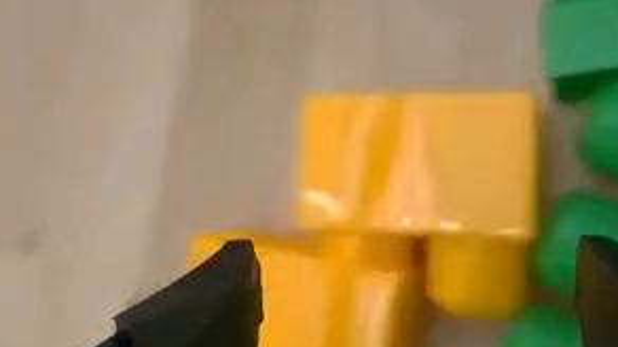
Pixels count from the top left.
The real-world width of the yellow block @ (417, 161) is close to 0.04 meters.
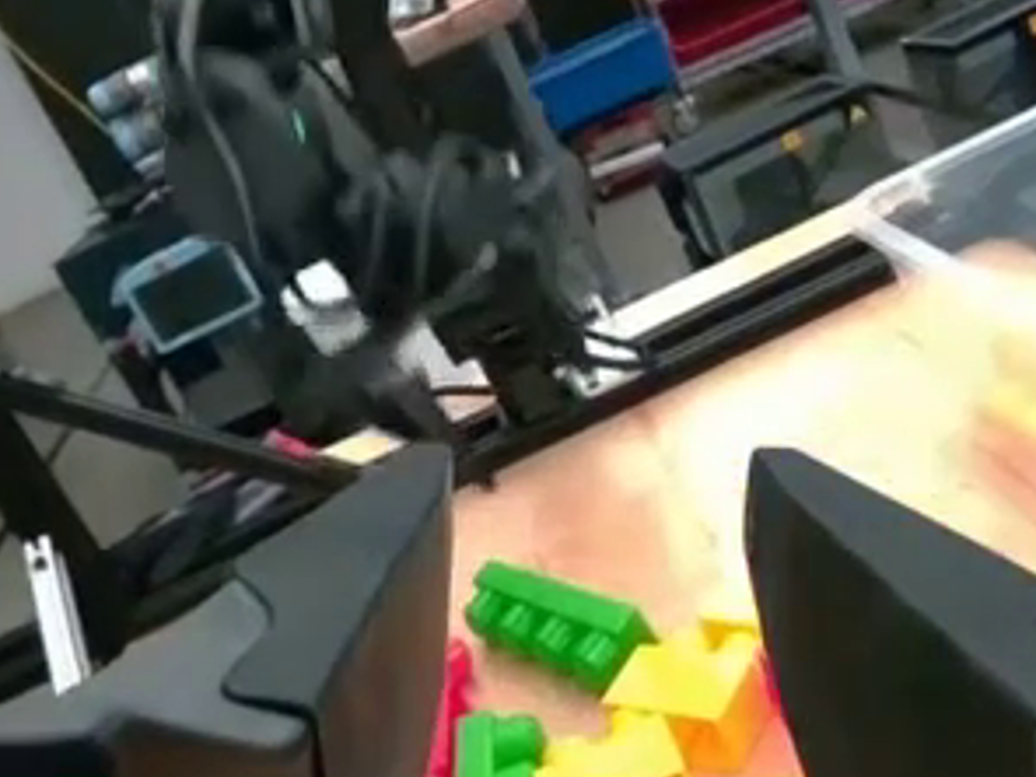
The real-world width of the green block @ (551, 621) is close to 0.04 meters.
